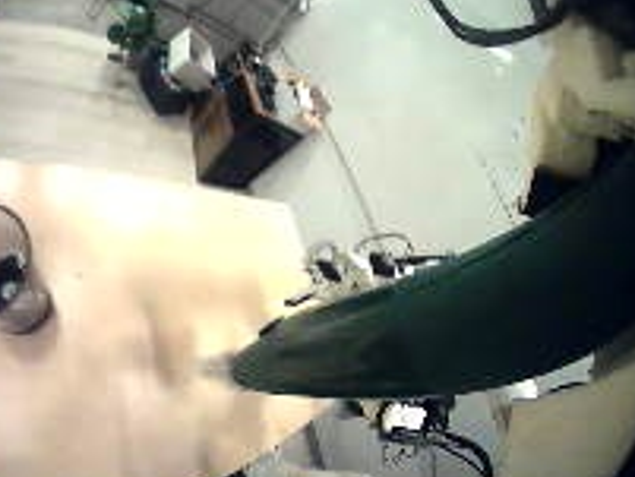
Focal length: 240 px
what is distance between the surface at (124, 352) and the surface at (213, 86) 1.86 metres
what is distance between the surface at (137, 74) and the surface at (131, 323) 2.17 metres
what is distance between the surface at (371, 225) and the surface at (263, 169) 0.91 metres
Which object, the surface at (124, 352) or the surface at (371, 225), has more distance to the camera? The surface at (371, 225)
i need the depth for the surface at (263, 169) 1.68 metres
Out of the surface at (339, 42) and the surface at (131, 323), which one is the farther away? The surface at (339, 42)
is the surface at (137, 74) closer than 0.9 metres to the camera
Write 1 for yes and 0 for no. 0
